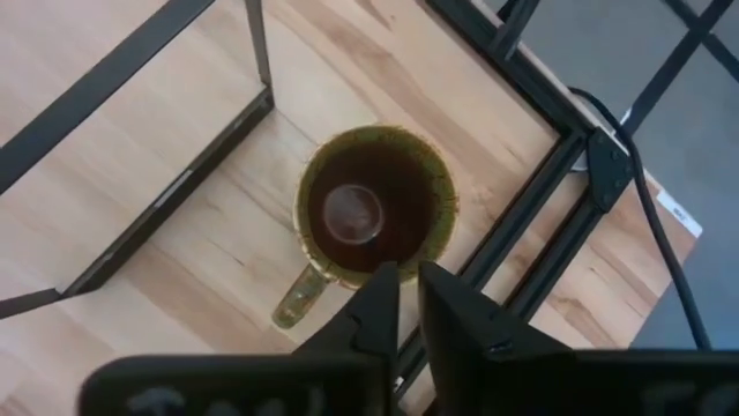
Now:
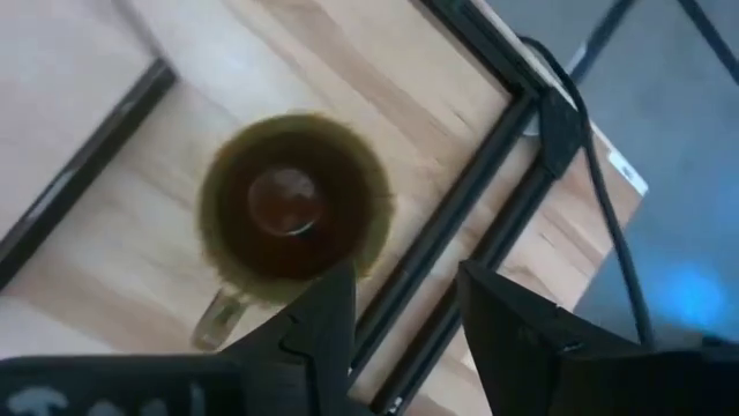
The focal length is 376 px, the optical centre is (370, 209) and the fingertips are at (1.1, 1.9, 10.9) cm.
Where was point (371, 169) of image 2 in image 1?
[441, 173]
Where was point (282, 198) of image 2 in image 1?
[351, 210]
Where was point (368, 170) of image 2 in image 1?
[438, 174]
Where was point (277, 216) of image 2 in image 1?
[346, 226]
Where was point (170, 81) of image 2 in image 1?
[268, 108]
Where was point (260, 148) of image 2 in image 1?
[345, 156]
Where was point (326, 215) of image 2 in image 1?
[387, 228]
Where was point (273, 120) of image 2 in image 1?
[358, 130]
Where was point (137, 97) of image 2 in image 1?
[245, 117]
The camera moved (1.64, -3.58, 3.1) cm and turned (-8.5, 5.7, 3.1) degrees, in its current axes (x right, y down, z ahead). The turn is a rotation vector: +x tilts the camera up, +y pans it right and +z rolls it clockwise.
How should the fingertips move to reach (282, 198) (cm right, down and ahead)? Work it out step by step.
Match in image 1: (351, 210)
Lens distortion: small
Without the rotation = (351, 210) rotated by (8.5, -5.7, -3.1) degrees = (311, 156)
Shift in y = 156 - 198 = -42 px
Pixels from centre = 156 - 209 = -53 px
Depth = (focal length * move down - pixels from centre * move ahead) / shift = (376 * (-3.58) - (-53) * 3.1) / (-42) = (-1346.08 - (-164.3)) / (-42) = -1181.78 / (-42) = 28.1 cm
Right of the camera = (x - centre x) * depth / focal length = (282 - 370) * 28.1 / 376 = -6.6 cm
Down from the camera = (y - centre y) * depth / focal length = (198 - 209) * 28.1 / 376 = -0.8 cm
From the fingertips = (right, down, depth) - fingertips = (-6.6, -0.8, 28.1) - (1.1, 1.9, 10.9) = (-7.7, -2.7, 17.2) cm
Between the fingers? no
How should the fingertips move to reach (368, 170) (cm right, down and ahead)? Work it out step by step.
Match in image 1: (438, 174)
Lens distortion: small
Without the rotation = (438, 174) rotated by (8.5, -5.7, -3.1) degrees = (398, 115)
Shift in y = 115 - 170 = -55 px
Pixels from centre = 115 - 209 = -94 px
Depth = (focal length * move down - pixels from centre * move ahead) / shift = (376 * (-3.58) - (-94) * 3.1) / (-55) = (-1346.08 - (-291.4)) / (-55) = -1054.68 / (-55) = 19.2 cm
Right of the camera = (x - centre x) * depth / focal length = (368 - 370) * 19.2 / 376 = -0.1 cm
Down from the camera = (y - centre y) * depth / focal length = (170 - 209) * 19.2 / 376 = -2.0 cm
From the fingertips = (right, down, depth) - fingertips = (-0.1, -2.0, 19.2) - (1.1, 1.9, 10.9) = (-1.2, -3.9, 8.3) cm
Between the fingers? no
